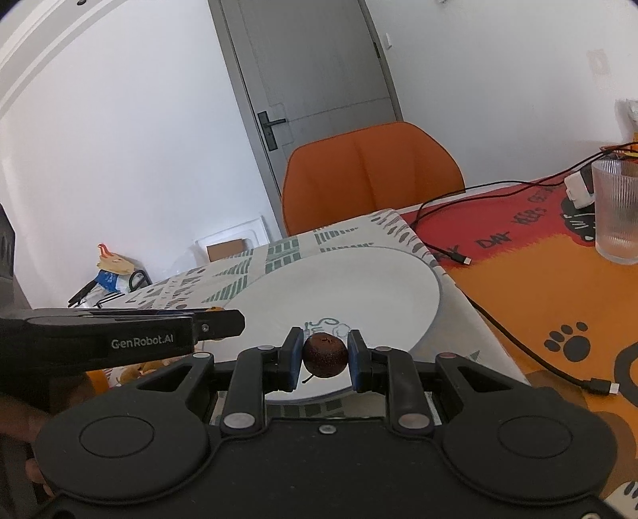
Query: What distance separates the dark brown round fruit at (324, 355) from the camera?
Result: about 11.6 cm
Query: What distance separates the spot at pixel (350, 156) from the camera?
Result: about 77.2 cm
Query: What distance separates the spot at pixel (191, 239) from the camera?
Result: about 174.1 cm
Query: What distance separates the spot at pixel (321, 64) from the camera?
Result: about 141.1 cm
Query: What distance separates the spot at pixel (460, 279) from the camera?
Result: about 28.8 cm
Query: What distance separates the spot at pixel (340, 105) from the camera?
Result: about 151.8 cm
